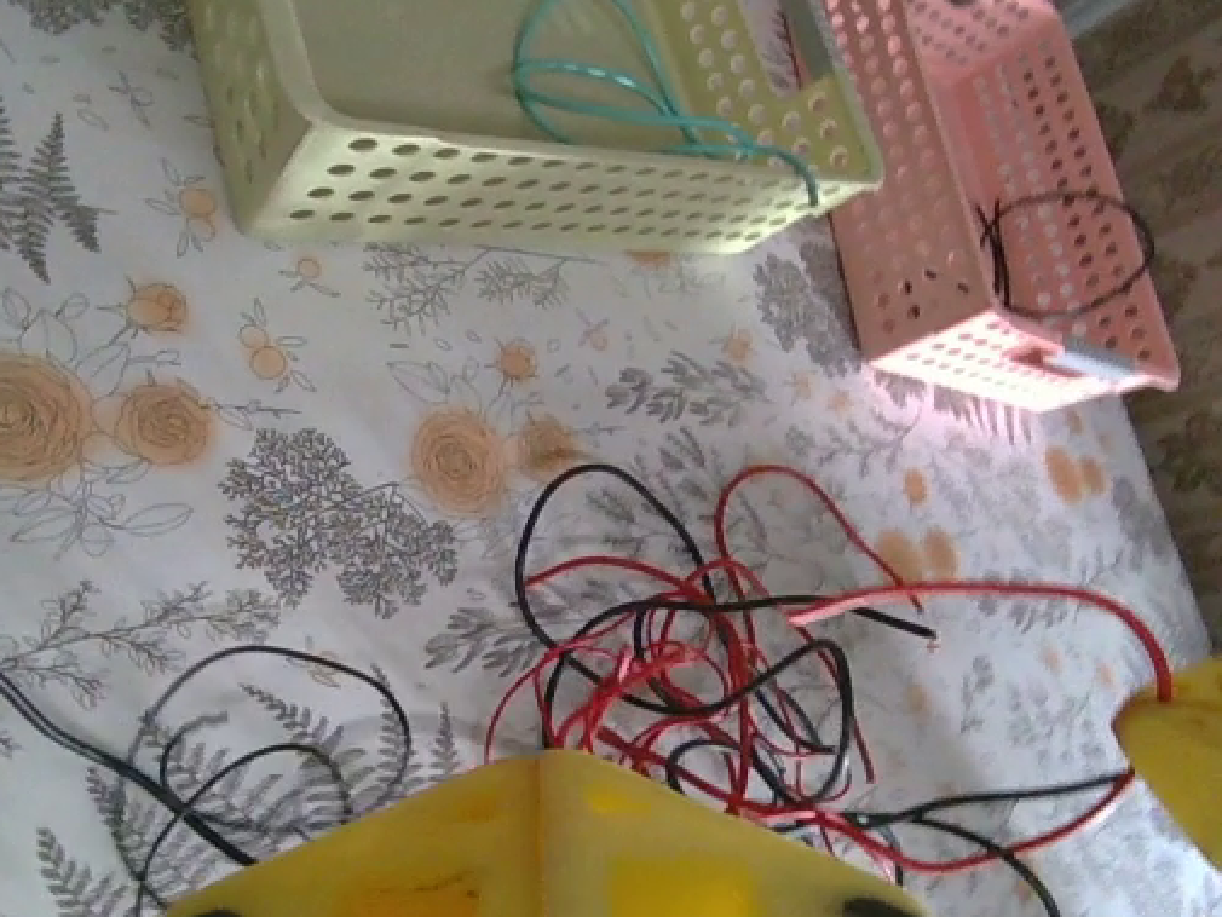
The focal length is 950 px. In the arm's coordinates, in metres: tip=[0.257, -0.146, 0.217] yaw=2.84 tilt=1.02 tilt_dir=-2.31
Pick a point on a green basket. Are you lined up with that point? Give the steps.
Green basket: pixel (356, 1)
Going straight down, the gripper lands at: (102, 856)
Gap right in the image ≈ 0.042 m
Gap up in the image ≈ 0.326 m
Image right, in the arm's axes = (cos(yaw), sin(yaw)) = (cos(2.84), sin(2.84)) = (-0.955, 0.297)
Image up, in the arm's axes = (-sin(yaw), cos(yaw)) = (-0.297, -0.955)
Move = gap right × image right + gap up × image up = 0.042 × (-0.955, 0.297) + 0.326 × (-0.297, -0.955) = (-0.137, -0.299) m
New position = tip + move = (0.257, -0.146) + (-0.137, -0.299) = (0.120, -0.445) m
Distance to move = √((-0.137)² + (-0.299)²) = 0.329 m
Lined up (within 0.02 m)? 0.329 ≥ 0.02, so no
